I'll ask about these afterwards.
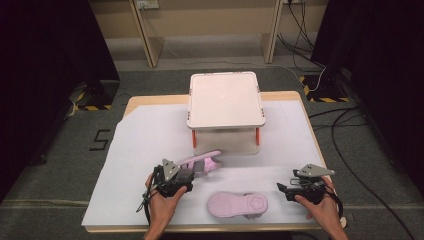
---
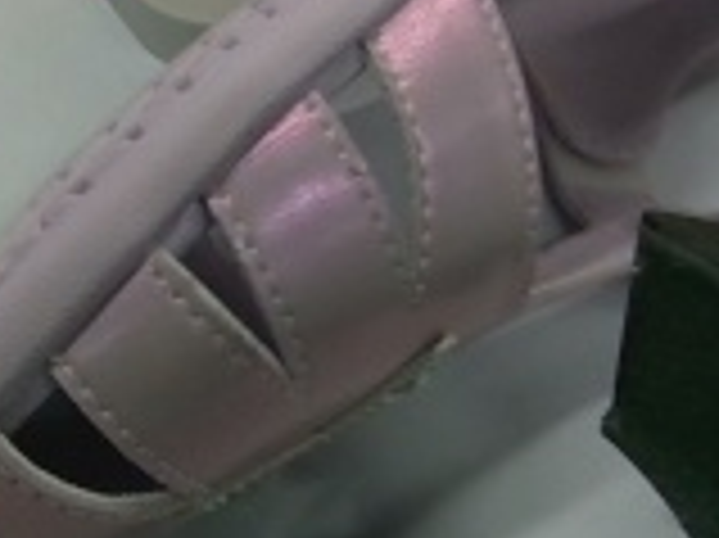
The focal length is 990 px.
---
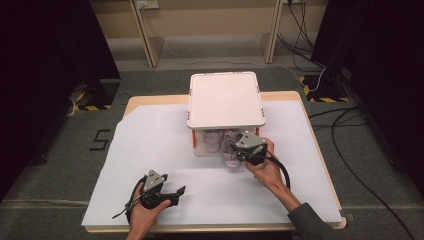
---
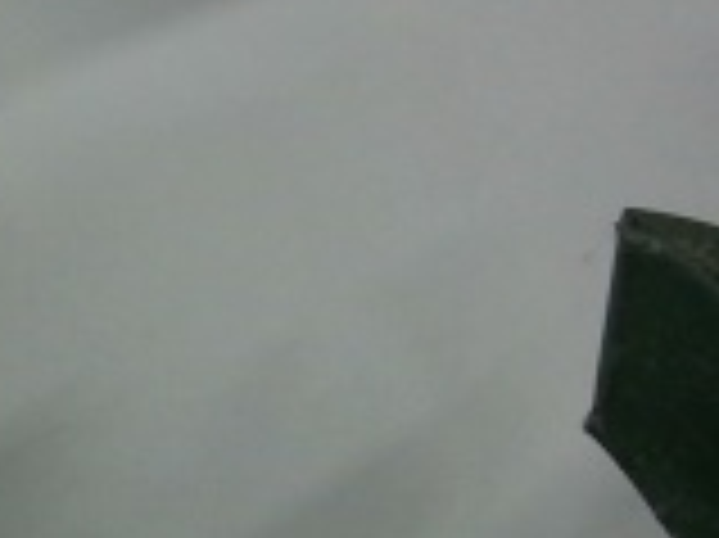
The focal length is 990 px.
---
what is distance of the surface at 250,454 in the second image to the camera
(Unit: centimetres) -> 9.5 cm from the camera.
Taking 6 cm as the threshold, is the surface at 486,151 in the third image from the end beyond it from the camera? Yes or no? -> Yes
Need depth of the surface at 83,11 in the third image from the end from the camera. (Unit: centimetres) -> The surface at 83,11 in the third image from the end sits about 19.3 cm away.
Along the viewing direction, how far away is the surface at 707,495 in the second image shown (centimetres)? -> Its depth is about 9.0 cm.
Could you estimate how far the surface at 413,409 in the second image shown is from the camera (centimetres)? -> Its depth is about 14.8 cm.
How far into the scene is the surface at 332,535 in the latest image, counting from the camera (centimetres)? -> It's about 12.2 cm away.
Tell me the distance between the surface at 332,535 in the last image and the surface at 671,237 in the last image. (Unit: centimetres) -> Approximately 5.4 cm.
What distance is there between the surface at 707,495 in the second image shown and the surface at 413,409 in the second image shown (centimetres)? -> I'd say 6.2 cm.
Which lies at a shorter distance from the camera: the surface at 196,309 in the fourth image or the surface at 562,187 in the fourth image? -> The surface at 196,309 in the fourth image, I think.
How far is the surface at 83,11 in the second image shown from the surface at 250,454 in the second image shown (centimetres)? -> Looks like 12.9 cm.
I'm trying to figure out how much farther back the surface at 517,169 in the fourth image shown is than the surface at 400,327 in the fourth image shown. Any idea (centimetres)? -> The gap is 2.2 cm.
